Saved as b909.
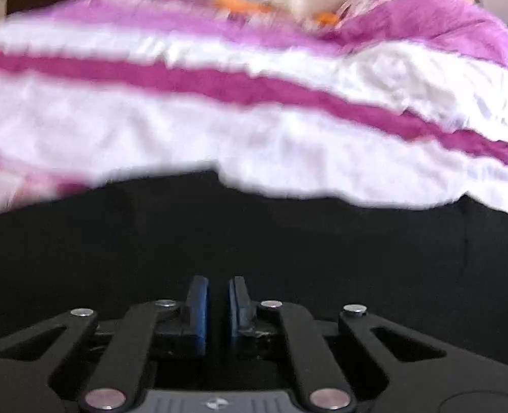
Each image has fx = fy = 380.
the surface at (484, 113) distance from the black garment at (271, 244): 28.0 in
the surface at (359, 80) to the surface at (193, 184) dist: 20.4 in
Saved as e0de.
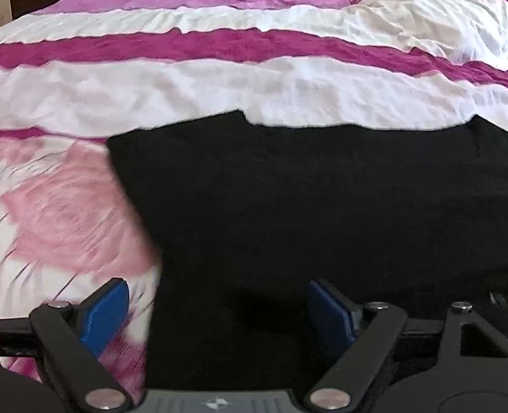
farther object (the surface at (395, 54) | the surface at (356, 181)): the surface at (395, 54)
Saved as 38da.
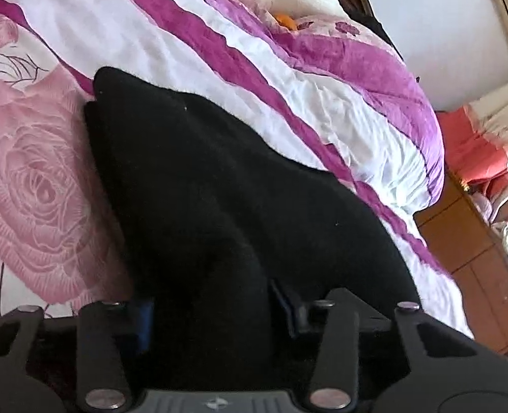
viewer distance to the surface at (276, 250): 6.5 in
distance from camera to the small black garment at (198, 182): 6.7 in
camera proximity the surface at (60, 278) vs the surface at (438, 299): the surface at (60, 278)
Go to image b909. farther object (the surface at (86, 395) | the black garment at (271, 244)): the black garment at (271, 244)
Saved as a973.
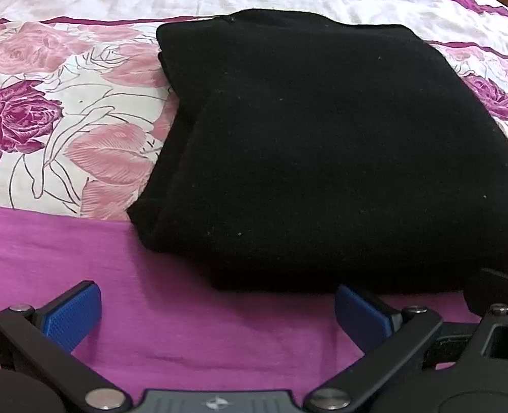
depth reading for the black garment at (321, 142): 6.4 in
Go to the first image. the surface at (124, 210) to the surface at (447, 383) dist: 7.7 in
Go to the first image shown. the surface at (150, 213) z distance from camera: 8.7 in
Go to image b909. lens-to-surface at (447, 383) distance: 2.4 in
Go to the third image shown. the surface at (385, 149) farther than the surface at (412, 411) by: 31.7 in
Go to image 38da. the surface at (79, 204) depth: 5.7 in
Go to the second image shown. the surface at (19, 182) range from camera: 8.9 in
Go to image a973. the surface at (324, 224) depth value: 5.6 in
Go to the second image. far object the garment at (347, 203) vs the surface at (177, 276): the garment at (347, 203)
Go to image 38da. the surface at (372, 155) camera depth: 31.6 in
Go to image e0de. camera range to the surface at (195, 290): 6.7 in
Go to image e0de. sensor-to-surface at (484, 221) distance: 8.8 in
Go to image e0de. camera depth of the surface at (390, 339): 3.3 in
